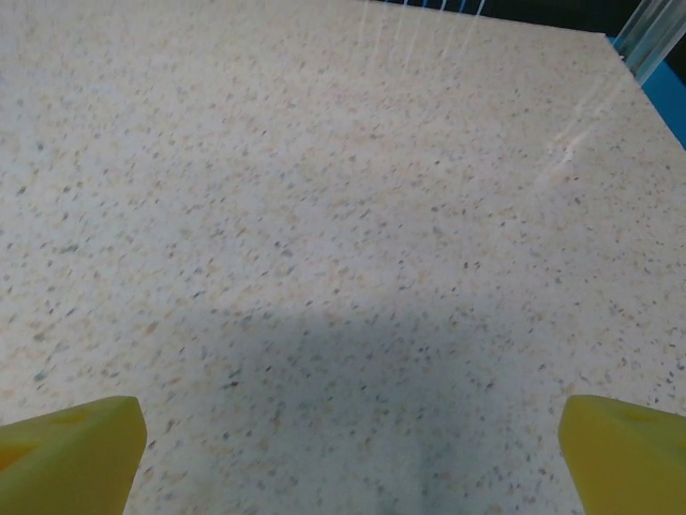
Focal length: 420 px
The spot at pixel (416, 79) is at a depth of 12.4 in.
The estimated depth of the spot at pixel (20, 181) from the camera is 8.4 in.
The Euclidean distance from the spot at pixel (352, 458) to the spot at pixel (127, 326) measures 4.3 in.
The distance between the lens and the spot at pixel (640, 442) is 2.7 in.
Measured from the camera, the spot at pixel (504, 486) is 6.5 in away.
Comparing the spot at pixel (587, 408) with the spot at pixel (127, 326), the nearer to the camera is the spot at pixel (587, 408).
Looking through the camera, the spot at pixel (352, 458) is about 6.5 in away.
